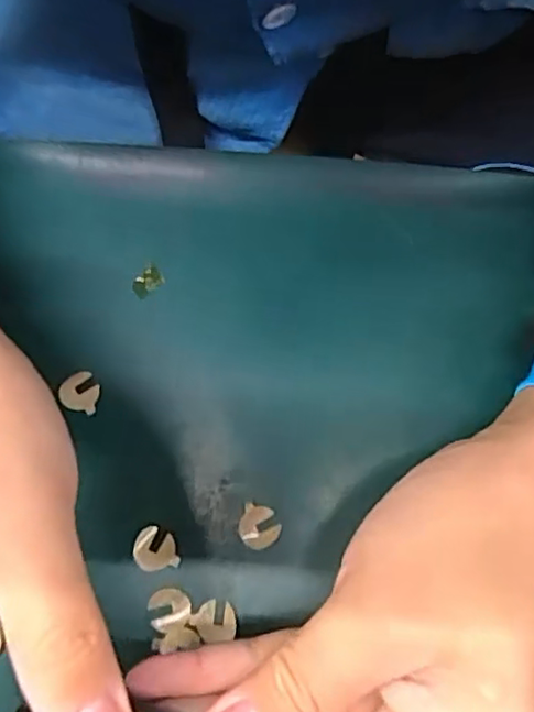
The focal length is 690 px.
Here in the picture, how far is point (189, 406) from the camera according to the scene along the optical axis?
1.039ft

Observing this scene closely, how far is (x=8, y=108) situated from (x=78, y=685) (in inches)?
17.15

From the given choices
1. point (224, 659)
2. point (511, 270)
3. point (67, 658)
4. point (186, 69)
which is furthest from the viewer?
point (186, 69)

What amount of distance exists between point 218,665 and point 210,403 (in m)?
0.125

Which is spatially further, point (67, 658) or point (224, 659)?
point (224, 659)

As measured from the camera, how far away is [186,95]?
502 millimetres

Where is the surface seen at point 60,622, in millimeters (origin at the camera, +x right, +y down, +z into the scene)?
(-50, 64, 173)

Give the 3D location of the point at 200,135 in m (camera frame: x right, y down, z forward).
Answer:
(-0.051, -0.171, 0.530)

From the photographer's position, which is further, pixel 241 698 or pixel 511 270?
pixel 511 270

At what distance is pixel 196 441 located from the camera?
1.027ft

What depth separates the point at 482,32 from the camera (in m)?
0.473

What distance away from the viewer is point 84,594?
17.9 centimetres

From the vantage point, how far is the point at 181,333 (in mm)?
322

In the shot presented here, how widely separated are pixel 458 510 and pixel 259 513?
12.9cm

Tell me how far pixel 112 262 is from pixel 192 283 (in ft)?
0.126

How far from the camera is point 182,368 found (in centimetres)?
31.9

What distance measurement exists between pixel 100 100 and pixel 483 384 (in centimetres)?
35.7

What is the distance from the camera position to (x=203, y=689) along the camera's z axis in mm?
212

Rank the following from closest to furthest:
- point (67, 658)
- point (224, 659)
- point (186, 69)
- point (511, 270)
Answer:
point (67, 658) < point (224, 659) < point (511, 270) < point (186, 69)

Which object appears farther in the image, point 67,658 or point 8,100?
point 8,100

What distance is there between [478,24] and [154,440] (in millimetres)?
367

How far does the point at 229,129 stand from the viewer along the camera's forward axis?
522mm

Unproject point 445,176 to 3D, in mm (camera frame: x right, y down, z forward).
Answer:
(87, -88, 333)
